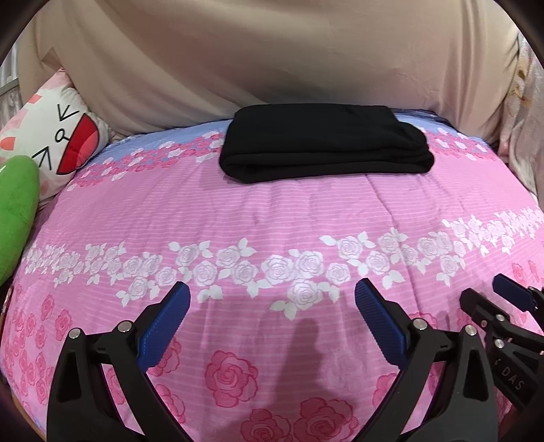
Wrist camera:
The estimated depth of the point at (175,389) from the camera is 9.7 centimetres.
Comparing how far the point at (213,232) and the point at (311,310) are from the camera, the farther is the point at (213,232).
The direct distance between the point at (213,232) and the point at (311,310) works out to 11.9 centimetres.
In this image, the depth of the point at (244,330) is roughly 13.1 centimetres.
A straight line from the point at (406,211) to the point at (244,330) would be 20.7 centimetres long.
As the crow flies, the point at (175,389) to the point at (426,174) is 39.4 centimetres.
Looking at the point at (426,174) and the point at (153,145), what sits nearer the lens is the point at (426,174).
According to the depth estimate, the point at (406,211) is 20.3 centimetres from the camera.
